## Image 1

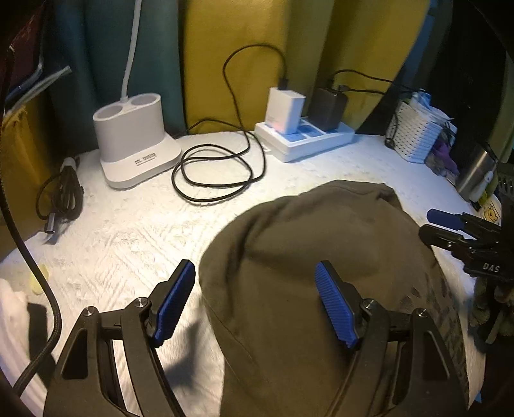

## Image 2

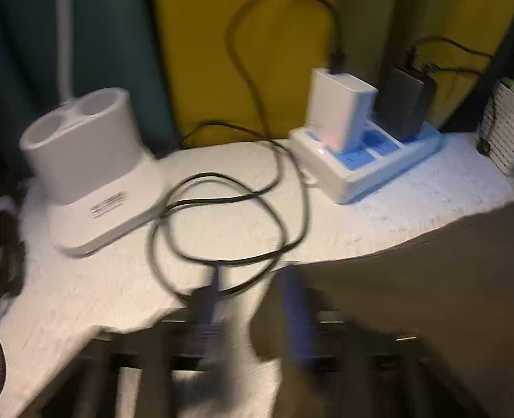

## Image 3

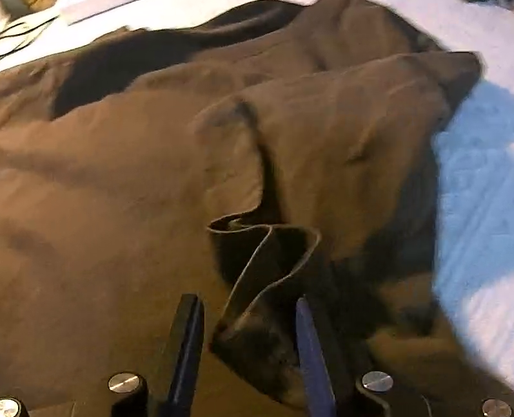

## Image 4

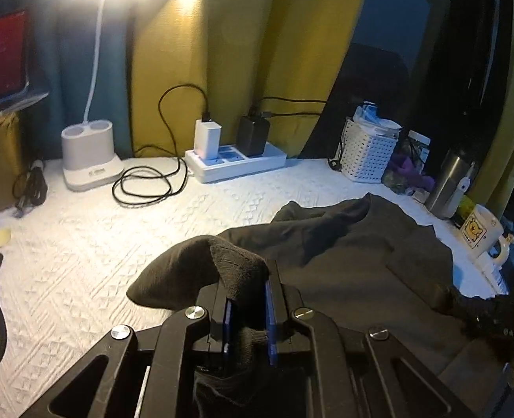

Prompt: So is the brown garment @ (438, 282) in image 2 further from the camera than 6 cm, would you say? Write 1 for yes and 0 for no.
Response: 1

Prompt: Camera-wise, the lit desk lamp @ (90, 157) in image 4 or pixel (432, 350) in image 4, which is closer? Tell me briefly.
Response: Should be pixel (432, 350) in image 4.

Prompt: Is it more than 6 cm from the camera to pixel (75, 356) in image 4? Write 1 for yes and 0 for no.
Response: 1

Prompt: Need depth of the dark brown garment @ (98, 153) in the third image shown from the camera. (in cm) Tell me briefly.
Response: Estimated at 22.3 cm.

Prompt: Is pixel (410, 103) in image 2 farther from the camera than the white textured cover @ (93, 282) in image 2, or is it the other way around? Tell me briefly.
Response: Pixel (410, 103) in image 2 is the more distant one.

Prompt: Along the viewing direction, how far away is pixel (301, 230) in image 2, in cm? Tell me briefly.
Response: It's roughly 17.3 cm from the lens.

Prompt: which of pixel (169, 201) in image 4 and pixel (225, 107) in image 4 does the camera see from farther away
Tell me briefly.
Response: Pixel (225, 107) in image 4 is the more distant one.

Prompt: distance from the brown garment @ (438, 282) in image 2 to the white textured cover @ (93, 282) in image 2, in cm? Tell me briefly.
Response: It comes to 23.7 cm.

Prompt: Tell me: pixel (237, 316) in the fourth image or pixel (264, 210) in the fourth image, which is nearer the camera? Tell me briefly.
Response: Pixel (237, 316) in the fourth image is closer.

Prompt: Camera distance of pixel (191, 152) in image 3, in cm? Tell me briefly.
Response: Roughly 21.0 cm.

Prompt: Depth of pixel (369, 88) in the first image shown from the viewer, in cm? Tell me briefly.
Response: I'd estimate 27.0 cm.

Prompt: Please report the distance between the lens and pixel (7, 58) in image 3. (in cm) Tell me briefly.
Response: Estimated at 37.6 cm.

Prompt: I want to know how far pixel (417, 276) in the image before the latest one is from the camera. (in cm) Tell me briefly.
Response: Roughly 14.3 cm.

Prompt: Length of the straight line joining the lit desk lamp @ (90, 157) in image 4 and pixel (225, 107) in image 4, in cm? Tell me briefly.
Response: About 24.6 cm, straight-line.

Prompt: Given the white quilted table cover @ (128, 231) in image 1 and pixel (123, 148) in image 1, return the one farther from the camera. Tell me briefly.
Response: Pixel (123, 148) in image 1 is the more distant one.

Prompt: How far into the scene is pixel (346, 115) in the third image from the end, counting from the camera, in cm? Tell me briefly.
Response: Looks like 16.4 cm.

